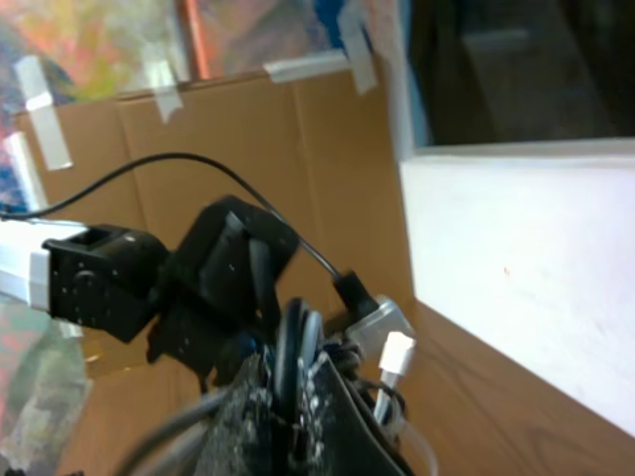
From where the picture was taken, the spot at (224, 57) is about 36.0in away.
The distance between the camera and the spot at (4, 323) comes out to 34.8in.
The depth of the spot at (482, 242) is 32.5in.
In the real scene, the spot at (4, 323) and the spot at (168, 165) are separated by 19.8in, point to point.
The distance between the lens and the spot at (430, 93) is 39.6in.
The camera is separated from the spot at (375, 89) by 40.2in.
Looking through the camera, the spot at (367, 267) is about 42.8in away.
